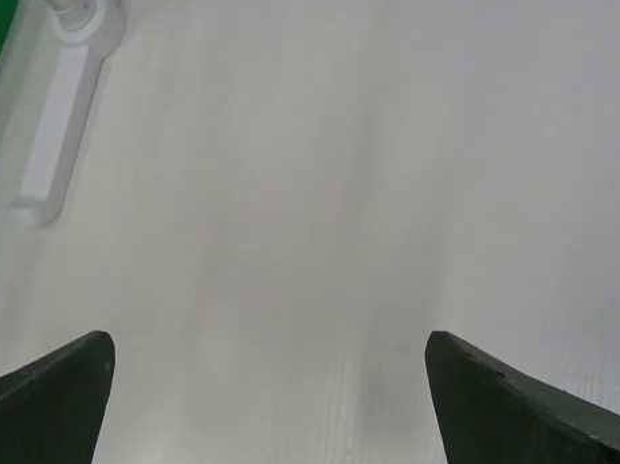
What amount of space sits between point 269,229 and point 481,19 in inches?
8.13

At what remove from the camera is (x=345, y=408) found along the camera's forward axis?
325 millimetres

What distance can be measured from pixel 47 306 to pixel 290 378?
21.2cm

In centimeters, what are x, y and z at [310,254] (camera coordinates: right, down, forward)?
(0.0, 1.6, 36.1)

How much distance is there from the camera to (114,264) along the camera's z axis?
40.1 cm

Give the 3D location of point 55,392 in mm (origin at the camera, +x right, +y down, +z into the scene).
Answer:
(-53, 33, 105)

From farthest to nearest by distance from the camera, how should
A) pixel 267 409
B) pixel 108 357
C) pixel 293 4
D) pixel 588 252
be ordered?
pixel 293 4, pixel 267 409, pixel 588 252, pixel 108 357

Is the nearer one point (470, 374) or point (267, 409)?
point (470, 374)

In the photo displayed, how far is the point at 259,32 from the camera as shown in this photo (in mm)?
426

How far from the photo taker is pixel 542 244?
0.32 metres

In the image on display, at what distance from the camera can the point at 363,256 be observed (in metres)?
0.35

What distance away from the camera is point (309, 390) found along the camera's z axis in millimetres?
334

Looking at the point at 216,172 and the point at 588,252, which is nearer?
the point at 588,252

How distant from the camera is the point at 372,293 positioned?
1.123 feet

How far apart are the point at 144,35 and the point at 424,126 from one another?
260 mm

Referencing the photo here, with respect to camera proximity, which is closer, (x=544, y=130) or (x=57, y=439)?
(x=57, y=439)

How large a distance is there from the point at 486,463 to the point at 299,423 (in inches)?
9.40

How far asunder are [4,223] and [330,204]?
290 millimetres

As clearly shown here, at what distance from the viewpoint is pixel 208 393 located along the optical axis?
1.151 ft

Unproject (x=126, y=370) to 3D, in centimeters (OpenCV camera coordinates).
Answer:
(-13.4, 10.2, 37.2)

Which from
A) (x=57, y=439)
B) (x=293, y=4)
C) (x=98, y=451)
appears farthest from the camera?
(x=293, y=4)

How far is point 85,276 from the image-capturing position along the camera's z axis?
405 millimetres

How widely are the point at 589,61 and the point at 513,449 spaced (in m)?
0.33
